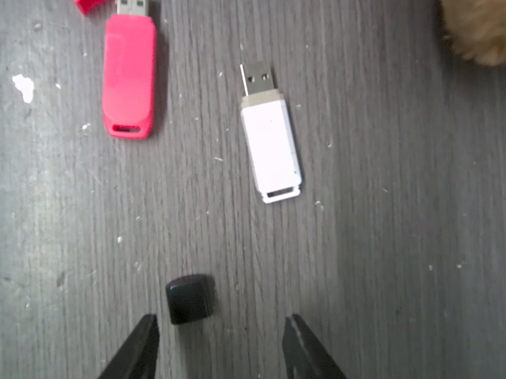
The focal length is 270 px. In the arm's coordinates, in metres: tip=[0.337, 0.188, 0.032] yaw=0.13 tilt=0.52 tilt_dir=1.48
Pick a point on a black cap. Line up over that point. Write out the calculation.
Black cap: pixel (190, 299)
Where the gripper would land: (222, 304)
Offset right in the picture ~ -0.014 m
Offset up in the picture ~ 0.004 m
Picture right, in the arm's axes = (cos(yaw), sin(yaw)) = (cos(0.13), sin(0.13)) = (0.992, 0.130)
Picture up, in the arm's axes = (-sin(yaw), cos(yaw)) = (-0.130, 0.992)
Move = offset right * picture right + offset up * picture up = -0.014 * (0.992, 0.130) + 0.004 * (-0.130, 0.992) = (-0.014, 0.002) m
Target = tip + move = (0.337, 0.188) + (-0.014, 0.002) = (0.323, 0.190) m
Length of the move = sqrt((-0.014)**2 + 0.002**2) = 0.014 m
Lined up already (within 0.02 m)? 0.014 < 0.02, so yes
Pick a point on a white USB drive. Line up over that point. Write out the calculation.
White USB drive: pixel (270, 139)
Where the gripper would land: (222, 304)
Offset right in the picture ~ 0.017 m
Offset up in the picture ~ 0.064 m
Picture right, in the arm's axes = (cos(yaw), sin(yaw)) = (cos(0.13), sin(0.13)) = (0.992, 0.130)
Picture up, in the arm's axes = (-sin(yaw), cos(yaw)) = (-0.130, 0.992)
Move = offset right * picture right + offset up * picture up = 0.017 * (0.992, 0.130) + 0.064 * (-0.130, 0.992) = (0.009, 0.066) m
Target = tip + move = (0.337, 0.188) + (0.009, 0.066) = (0.346, 0.254) m
Length of the move = sqrt(0.009**2 + 0.066**2) = 0.067 m
Lined up already (within 0.02 m)? 0.067 >= 0.02, so no
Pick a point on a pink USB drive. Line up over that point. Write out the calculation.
Pink USB drive: pixel (128, 77)
Where the gripper would land: (222, 304)
Offset right in the picture ~ -0.038 m
Offset up in the picture ~ 0.085 m
Picture right, in the arm's axes = (cos(yaw), sin(yaw)) = (cos(0.13), sin(0.13)) = (0.992, 0.130)
Picture up, in the arm's axes = (-sin(yaw), cos(yaw)) = (-0.130, 0.992)
Move = offset right * picture right + offset up * picture up = -0.038 * (0.992, 0.130) + 0.085 * (-0.130, 0.992) = (-0.049, 0.079) m
Target = tip + move = (0.337, 0.188) + (-0.049, 0.079) = (0.288, 0.267) m
Length of the move = sqrt((-0.049)**2 + 0.079**2) = 0.093 m
Lined up already (within 0.02 m)? 0.093 >= 0.02, so no
